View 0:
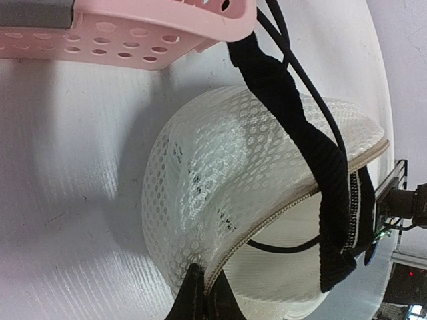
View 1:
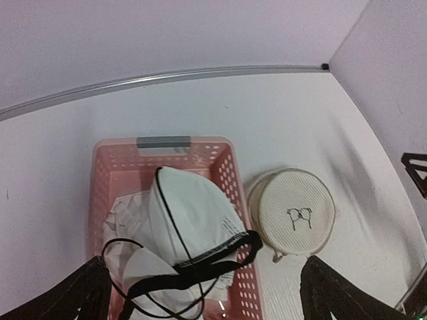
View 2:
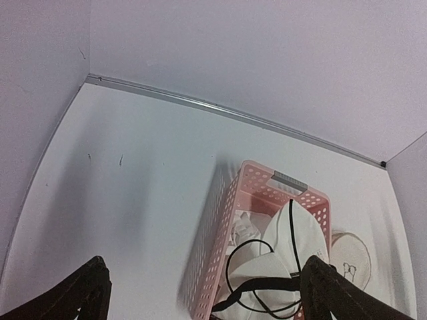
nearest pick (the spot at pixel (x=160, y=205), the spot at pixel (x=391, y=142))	spot at pixel (x=160, y=205)
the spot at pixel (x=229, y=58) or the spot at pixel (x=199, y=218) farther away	spot at pixel (x=229, y=58)
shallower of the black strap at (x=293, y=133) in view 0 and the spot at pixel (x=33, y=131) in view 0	black strap at (x=293, y=133) in view 0
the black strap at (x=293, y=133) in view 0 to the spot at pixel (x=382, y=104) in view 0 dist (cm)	50
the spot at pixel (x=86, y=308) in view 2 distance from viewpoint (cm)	7
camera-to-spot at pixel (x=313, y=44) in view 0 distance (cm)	24
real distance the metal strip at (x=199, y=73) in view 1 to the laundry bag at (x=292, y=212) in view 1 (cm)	39
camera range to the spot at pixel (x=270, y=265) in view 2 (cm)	29
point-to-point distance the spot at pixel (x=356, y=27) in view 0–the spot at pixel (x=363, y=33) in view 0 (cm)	5
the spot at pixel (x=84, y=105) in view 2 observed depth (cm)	45
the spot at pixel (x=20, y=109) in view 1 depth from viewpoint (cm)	41
